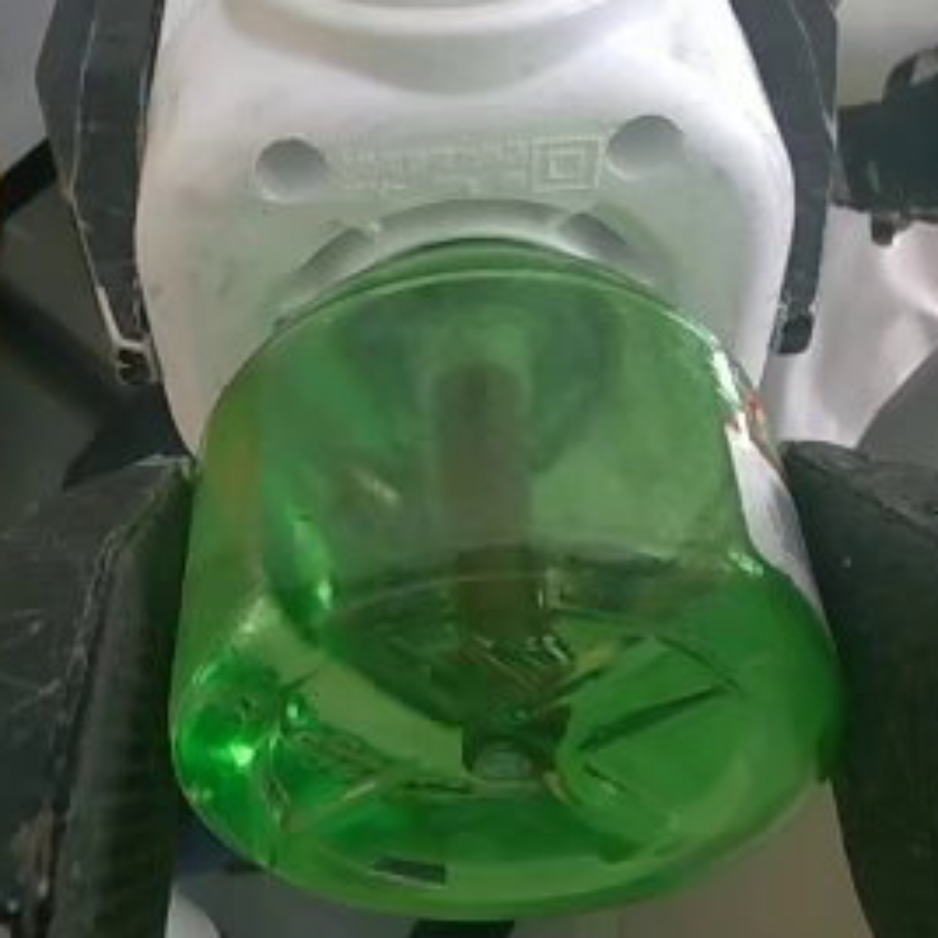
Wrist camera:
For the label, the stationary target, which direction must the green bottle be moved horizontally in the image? right
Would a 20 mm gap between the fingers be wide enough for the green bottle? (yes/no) no
